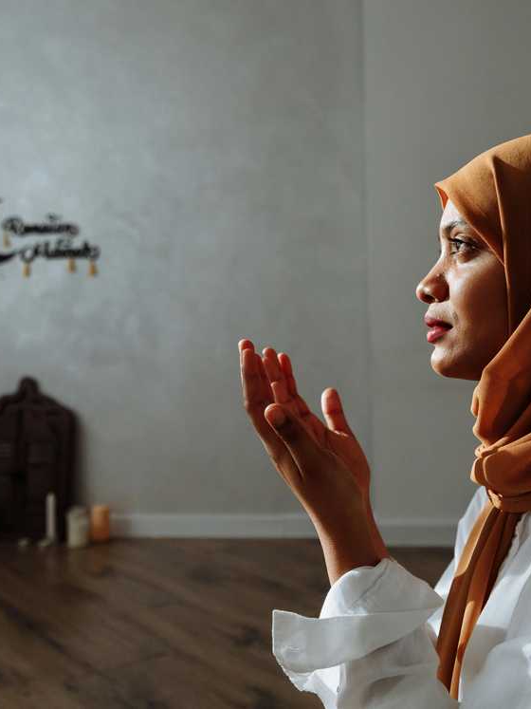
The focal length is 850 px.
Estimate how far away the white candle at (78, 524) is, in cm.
417.6
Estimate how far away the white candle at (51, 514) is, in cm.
428.9
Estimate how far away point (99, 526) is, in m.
4.258
